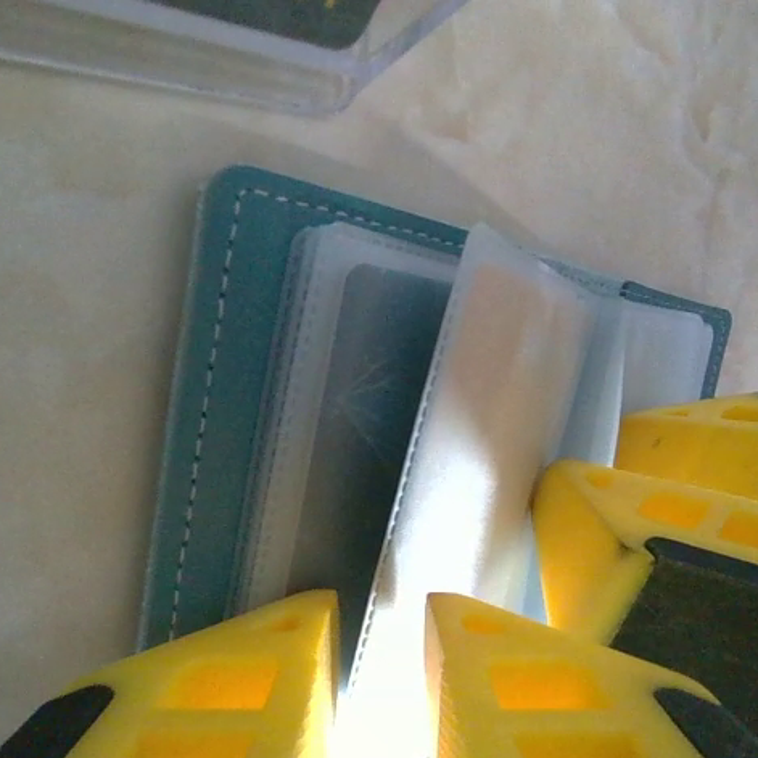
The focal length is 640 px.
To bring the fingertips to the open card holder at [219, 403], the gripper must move 0.8 in to the left, 1.4 in up and 0.0 in forward.
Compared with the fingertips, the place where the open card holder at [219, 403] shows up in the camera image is higher.
